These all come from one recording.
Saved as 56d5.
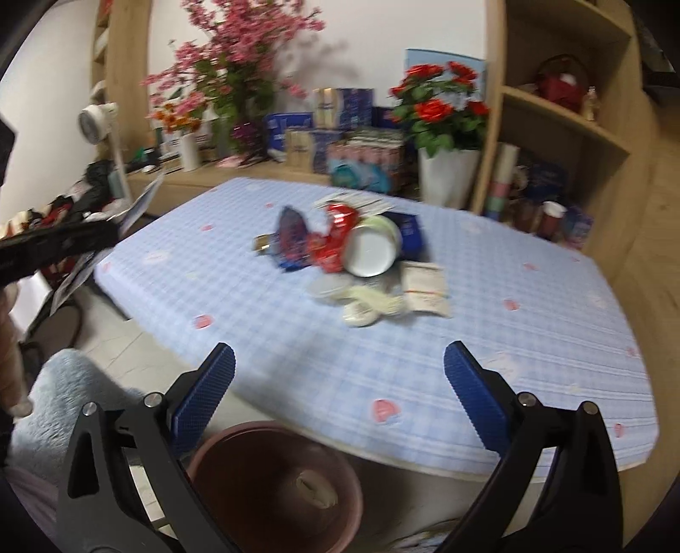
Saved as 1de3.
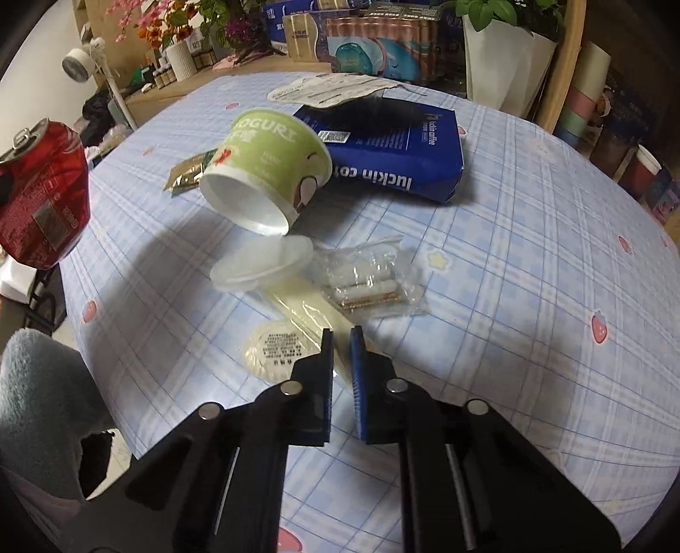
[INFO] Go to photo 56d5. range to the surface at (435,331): 0.32 m
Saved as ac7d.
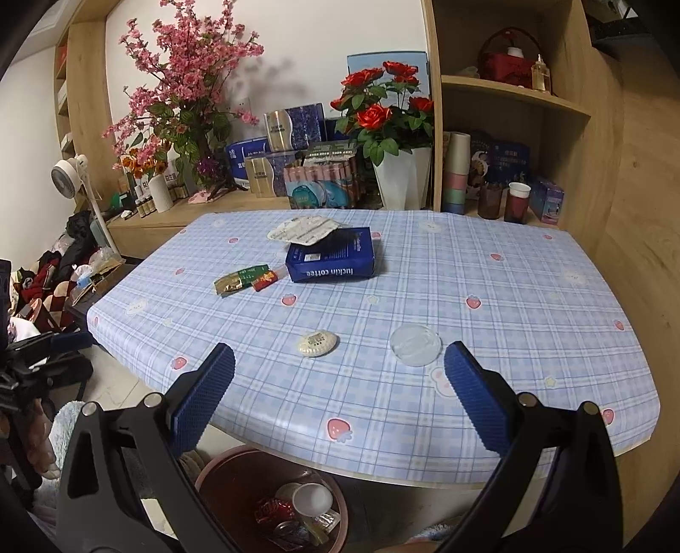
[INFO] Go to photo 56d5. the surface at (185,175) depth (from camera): 1.07 m
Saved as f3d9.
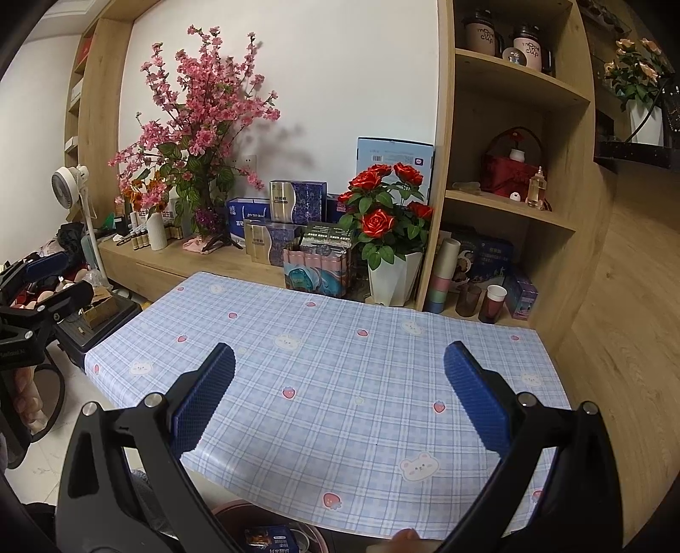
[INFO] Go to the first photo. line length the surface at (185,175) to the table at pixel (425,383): 1.33 m
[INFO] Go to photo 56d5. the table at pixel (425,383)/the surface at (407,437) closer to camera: the surface at (407,437)
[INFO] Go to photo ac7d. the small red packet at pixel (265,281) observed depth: 0.46 m
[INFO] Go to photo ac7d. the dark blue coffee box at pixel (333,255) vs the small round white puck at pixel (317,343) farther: the dark blue coffee box
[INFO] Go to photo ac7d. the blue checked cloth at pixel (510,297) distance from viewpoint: 0.37 m
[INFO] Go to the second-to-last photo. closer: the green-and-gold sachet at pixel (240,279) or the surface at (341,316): the surface at (341,316)
